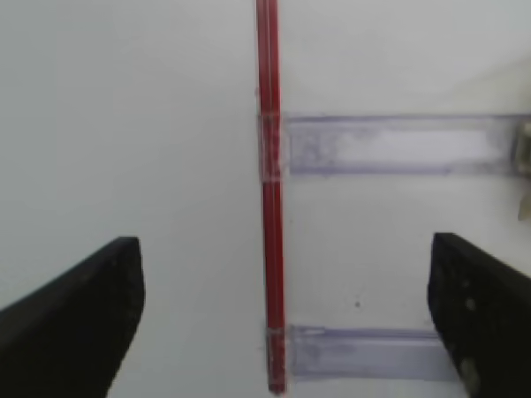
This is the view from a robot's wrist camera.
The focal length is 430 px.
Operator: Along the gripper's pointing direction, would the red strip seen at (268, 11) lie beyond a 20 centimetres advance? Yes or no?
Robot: no
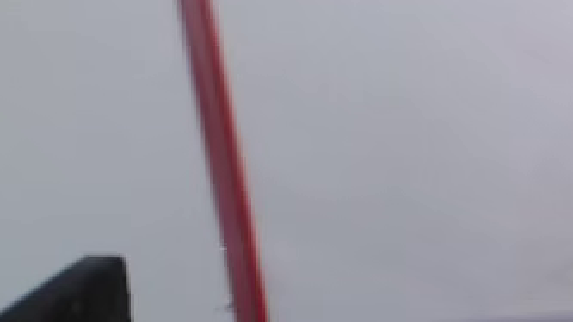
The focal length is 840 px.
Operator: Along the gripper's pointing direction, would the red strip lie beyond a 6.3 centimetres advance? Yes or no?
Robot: yes
